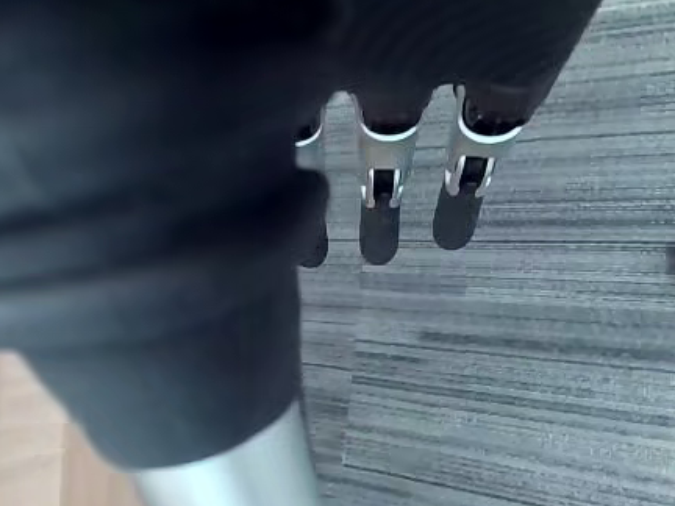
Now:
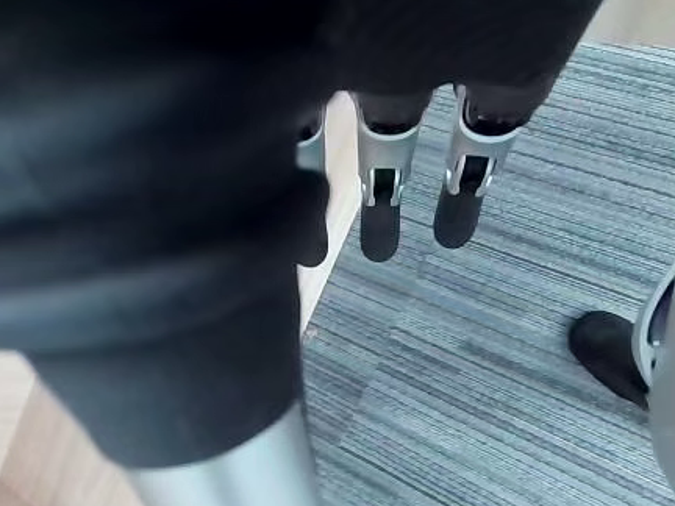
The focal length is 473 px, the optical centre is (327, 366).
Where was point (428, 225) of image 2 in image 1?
[355, 238]
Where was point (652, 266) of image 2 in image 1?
[563, 206]
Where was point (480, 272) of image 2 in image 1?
[413, 264]
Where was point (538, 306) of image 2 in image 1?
[475, 278]
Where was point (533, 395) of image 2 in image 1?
[499, 360]
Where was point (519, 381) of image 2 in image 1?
[482, 351]
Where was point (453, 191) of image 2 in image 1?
on the gripper
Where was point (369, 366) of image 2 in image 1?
[345, 381]
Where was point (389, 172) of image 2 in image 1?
on the gripper
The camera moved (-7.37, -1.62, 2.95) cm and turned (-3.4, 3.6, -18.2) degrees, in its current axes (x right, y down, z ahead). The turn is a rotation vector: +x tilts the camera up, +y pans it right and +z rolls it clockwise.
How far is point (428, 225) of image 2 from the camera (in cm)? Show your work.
In image 1: (355, 238)
Lens distortion: small
Corrected for the turn = (355, 238) rotated by (3.4, -3.6, 18.2) degrees = (369, 219)
Parallax in x = 369 - 428 = -59 px
Pixels from centre = 369 - 327 = 42 px
Depth = (focal length × move right - pixels from centre × move ahead) / parallax = (473 × (-7.37) - 42 × 2.95) / (-59) = (-3486.01 - 123.9) / (-59) = -3609.91 / (-59) = 61.2 cm
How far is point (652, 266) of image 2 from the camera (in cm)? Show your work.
In image 1: (563, 206)
Lens distortion: small
Corrected for the turn = (563, 206) rotated by (3.4, -3.6, 18.2) degrees = (572, 257)
Parallax in x = 572 - 652 = -80 px
Pixels from centre = 572 - 327 = 245 px
Depth = (focal length × move right - pixels from centre × move ahead) / parallax = (473 × (-7.37) - 245 × 2.95) / (-80) = (-3486.01 - 722.75) / (-80) = -4208.76 / (-80) = 52.6 cm
